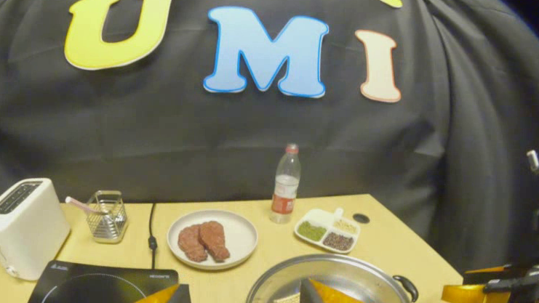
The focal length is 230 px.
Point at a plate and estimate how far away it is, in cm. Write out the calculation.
Position in the image: (238, 229)
Edge pixels: (167, 239), (257, 239)
Apparent size = 257 - 167 = 90 px
True size ≈ 20.9 cm
Depth = focal length * true size / apparent size = 230 * 20.9 / 90 = 53.4 cm
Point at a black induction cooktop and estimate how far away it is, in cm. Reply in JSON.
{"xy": [81, 291], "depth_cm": 28.6}
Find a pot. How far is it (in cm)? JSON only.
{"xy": [348, 274], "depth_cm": 36.5}
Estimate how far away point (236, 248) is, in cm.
50.5
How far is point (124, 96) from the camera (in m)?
0.50
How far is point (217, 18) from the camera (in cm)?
44.9
